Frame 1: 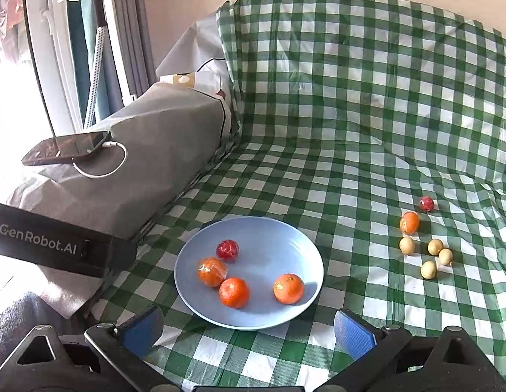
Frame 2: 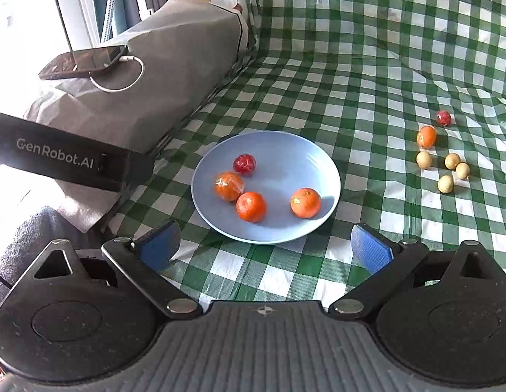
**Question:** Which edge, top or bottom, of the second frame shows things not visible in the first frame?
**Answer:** Bottom

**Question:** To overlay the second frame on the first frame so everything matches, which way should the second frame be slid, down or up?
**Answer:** Down

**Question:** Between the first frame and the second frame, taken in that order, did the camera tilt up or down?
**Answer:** Down

